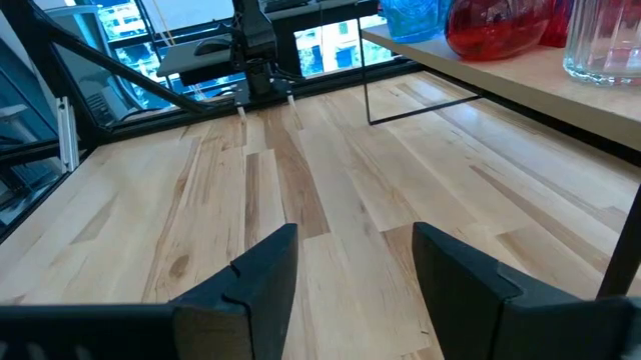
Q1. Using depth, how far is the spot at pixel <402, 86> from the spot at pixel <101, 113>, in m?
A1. 0.652 m

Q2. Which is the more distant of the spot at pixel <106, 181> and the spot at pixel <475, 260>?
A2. The spot at pixel <106, 181>

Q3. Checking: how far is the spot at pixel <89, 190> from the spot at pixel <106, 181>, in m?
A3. 0.027 m

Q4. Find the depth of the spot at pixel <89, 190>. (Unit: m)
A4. 0.502 m

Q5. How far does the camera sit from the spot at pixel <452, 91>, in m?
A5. 0.600 m

